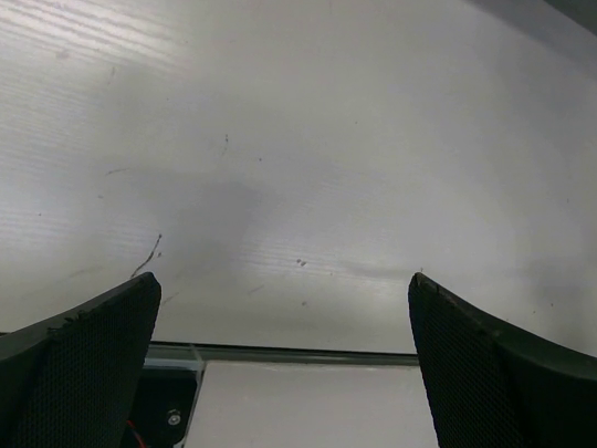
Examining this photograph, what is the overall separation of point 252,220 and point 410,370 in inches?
9.69

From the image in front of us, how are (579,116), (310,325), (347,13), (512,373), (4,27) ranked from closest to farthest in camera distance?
(512,373), (4,27), (347,13), (310,325), (579,116)

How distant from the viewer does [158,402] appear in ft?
1.17

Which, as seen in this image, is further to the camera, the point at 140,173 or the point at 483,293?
the point at 483,293

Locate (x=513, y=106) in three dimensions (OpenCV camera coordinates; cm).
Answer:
(19.7, -10.7, 39.6)

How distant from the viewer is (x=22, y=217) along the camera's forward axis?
11.13 inches

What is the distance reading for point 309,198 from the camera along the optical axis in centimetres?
35.2

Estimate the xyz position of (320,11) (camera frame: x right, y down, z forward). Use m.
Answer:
(0.015, -0.151, 0.309)

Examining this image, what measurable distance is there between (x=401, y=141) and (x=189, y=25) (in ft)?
0.62

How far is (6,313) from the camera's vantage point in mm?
297

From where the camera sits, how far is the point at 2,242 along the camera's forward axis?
0.28 meters

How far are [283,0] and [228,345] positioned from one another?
272mm

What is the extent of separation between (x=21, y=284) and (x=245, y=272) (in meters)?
0.16

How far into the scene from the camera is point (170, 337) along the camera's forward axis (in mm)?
348

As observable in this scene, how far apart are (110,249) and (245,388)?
0.17 m

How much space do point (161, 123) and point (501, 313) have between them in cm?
40.6

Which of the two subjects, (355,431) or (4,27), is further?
(355,431)

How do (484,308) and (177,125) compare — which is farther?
(484,308)

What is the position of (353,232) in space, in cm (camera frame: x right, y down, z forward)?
(4.7, 0.8, 37.8)

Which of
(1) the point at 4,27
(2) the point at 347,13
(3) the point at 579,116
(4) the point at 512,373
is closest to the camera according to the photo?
(4) the point at 512,373

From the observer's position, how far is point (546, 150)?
428mm

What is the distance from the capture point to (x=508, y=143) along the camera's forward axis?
40.8 centimetres

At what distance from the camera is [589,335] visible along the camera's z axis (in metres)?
0.56
